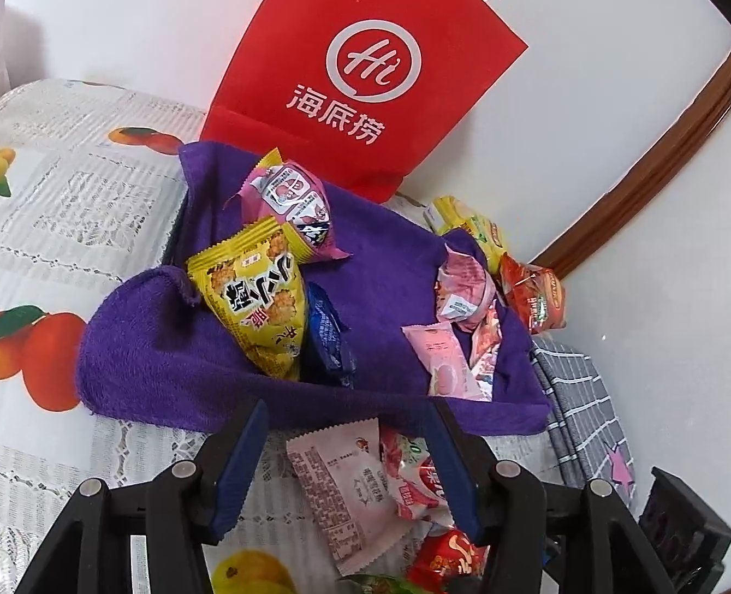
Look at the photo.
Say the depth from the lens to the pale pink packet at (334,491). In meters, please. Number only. 0.142
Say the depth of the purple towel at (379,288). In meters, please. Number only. 0.292
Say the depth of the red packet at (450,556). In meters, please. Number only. 0.140
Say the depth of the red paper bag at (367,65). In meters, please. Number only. 0.245
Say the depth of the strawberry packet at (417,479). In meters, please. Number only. 0.162
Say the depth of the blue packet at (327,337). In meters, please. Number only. 0.177
